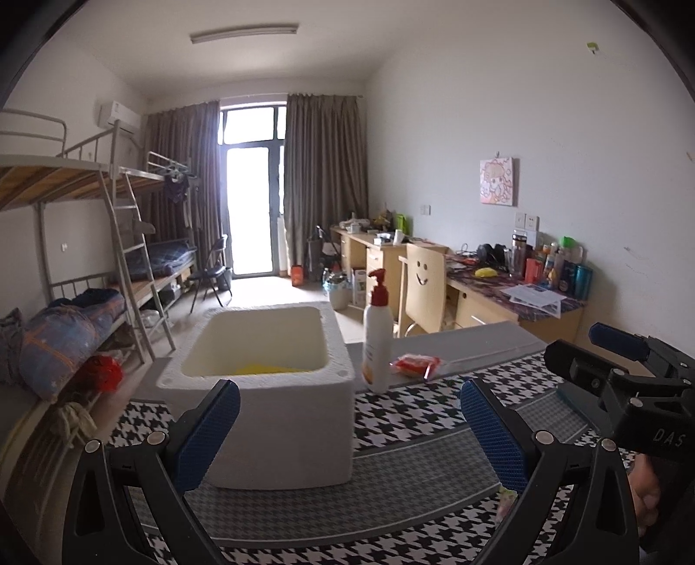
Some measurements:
Let me know the depth of pixel (235, 153).
A. 317.6 centimeters
B. 151.7 centimeters
A.
What's the camera's distance to the white foam box near (296, 426)?
A. 20.9 centimeters
B. 39.5 centimeters
A.
What's the z-distance of the chair near (428, 283) from the camera?
A. 124.4 centimeters
B. 63.3 centimeters
A.
Which is closer to the camera if you compare the red packet near (415, 364) and the white pump bottle near (377, 339)?
A. the red packet
B. the white pump bottle
B.
How far is the houndstooth tablecloth near (413, 417) from where the picture was taken?
A. 36.8 centimeters
B. 64.4 centimeters
A.
Find the depth of pixel (254, 250).
A. 761.6 centimeters
B. 373.0 centimeters
B.
Any idea how far the chair near (428, 283) is from the white pump bottle near (377, 339)?
A. 49.1 centimeters
B. 25.9 centimeters
C. 175.9 centimeters
D. 92.9 centimeters
D.
